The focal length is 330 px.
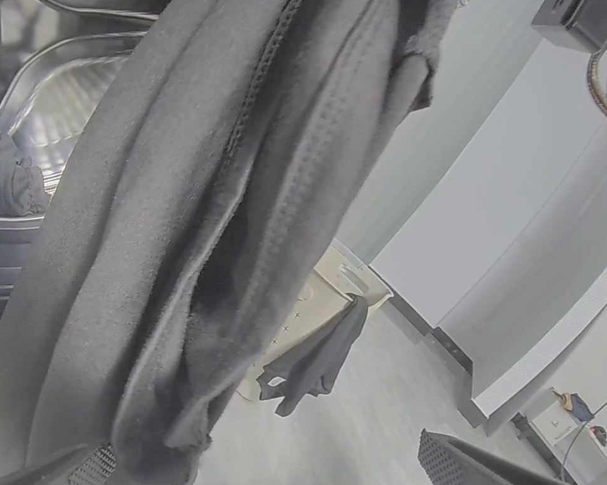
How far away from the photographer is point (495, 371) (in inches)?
64.60

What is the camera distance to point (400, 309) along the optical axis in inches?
95.02

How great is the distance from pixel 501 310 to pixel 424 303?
591 millimetres

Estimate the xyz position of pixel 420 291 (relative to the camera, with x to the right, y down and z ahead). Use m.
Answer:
(0.861, 0.351, 2.356)

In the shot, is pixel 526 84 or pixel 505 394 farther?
pixel 526 84

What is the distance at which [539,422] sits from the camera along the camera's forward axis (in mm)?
1852

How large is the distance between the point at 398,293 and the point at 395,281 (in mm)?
88

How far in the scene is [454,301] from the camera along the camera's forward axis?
2.26m

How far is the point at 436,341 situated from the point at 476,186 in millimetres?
1193

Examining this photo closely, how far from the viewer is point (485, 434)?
4.888 ft

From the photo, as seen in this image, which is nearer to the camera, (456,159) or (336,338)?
(336,338)

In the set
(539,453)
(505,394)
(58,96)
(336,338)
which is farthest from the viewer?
(539,453)

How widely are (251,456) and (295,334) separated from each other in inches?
10.28

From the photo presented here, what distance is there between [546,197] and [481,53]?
1.09m

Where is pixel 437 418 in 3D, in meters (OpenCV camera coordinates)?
(0.608, 0.753, 1.280)

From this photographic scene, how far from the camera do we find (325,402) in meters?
0.86

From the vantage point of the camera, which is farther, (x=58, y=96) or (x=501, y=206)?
(x=501, y=206)

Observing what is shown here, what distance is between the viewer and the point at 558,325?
1.37 metres

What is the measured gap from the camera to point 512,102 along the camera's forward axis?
2110 mm

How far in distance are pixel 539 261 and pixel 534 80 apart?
129.2 centimetres

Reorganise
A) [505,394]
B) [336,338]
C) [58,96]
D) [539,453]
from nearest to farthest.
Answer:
[58,96], [336,338], [505,394], [539,453]

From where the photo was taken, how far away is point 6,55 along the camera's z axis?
0.880 feet

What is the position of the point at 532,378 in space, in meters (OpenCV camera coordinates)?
(1.161, 0.639, 1.391)
